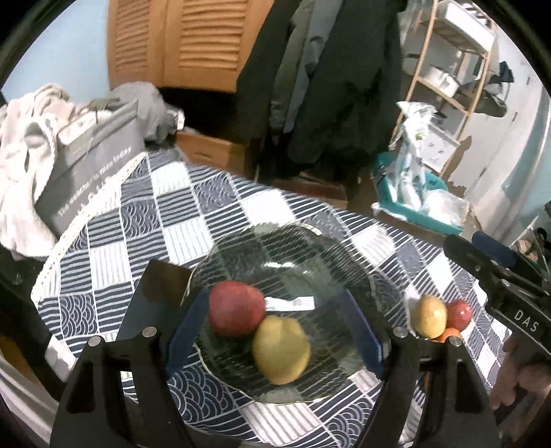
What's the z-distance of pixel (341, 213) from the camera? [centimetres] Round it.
38 centimetres
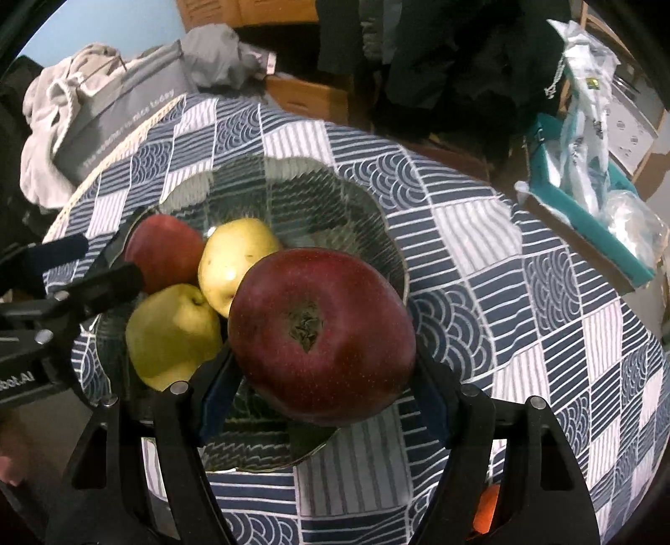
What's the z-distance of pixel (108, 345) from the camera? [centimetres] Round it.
16 centimetres
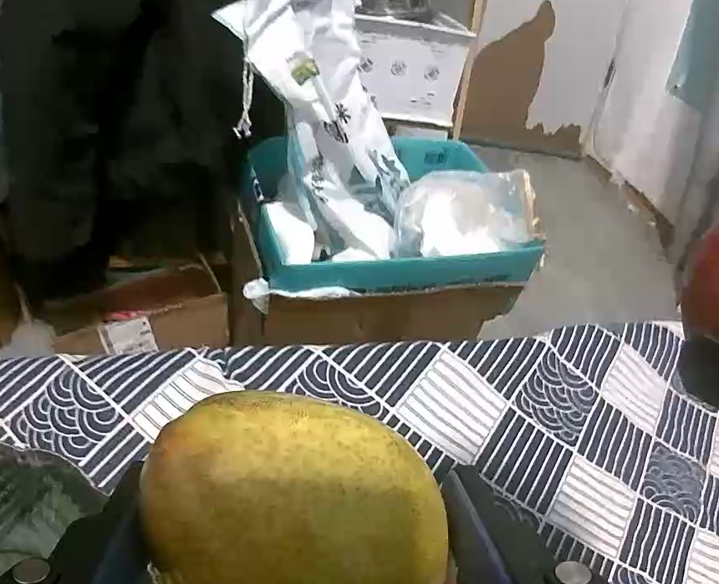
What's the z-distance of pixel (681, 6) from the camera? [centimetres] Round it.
131 centimetres
